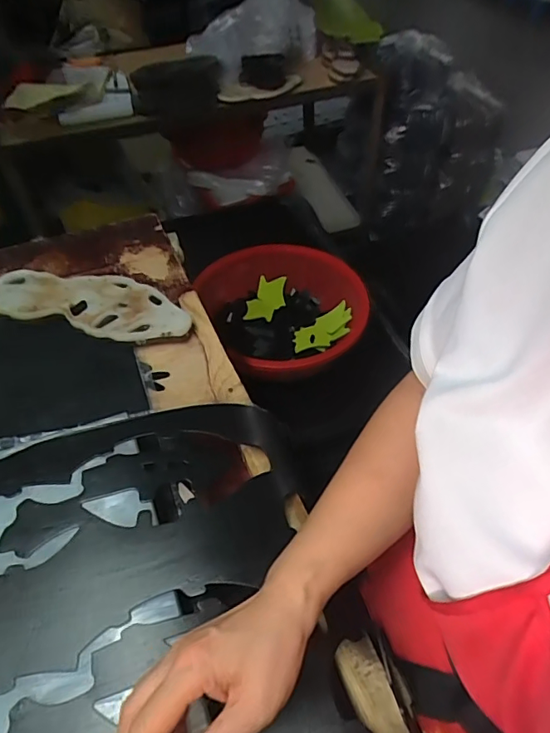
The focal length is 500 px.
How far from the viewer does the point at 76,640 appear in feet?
1.237

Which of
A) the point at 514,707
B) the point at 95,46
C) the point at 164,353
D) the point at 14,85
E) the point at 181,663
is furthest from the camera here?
the point at 95,46

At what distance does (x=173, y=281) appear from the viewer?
0.710 m

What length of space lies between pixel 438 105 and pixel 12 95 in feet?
4.317

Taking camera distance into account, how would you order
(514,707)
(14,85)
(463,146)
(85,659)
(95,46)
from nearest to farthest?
(514,707) → (85,659) → (14,85) → (95,46) → (463,146)

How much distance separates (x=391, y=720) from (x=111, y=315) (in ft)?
1.694

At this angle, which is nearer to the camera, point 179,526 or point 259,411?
point 179,526

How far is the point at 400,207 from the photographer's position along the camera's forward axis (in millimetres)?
1909

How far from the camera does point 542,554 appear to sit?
0.747ft

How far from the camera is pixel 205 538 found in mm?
422

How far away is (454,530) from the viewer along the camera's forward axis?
253mm

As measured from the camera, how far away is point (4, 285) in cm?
66.2

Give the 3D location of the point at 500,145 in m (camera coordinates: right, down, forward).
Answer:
(0.793, -0.777, 1.756)

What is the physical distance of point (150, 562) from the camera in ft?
1.354

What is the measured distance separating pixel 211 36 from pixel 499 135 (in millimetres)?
1032

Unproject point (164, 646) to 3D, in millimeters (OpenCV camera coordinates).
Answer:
(-83, 210, 374)

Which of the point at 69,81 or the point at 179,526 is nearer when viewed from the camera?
the point at 179,526

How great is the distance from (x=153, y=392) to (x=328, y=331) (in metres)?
0.668

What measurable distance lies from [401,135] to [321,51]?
0.380 metres

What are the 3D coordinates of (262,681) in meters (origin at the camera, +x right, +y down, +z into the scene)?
(-0.007, 0.186, 0.292)

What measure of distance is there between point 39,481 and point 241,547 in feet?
0.656

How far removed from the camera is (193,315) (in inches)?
25.51

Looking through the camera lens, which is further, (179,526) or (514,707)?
(179,526)
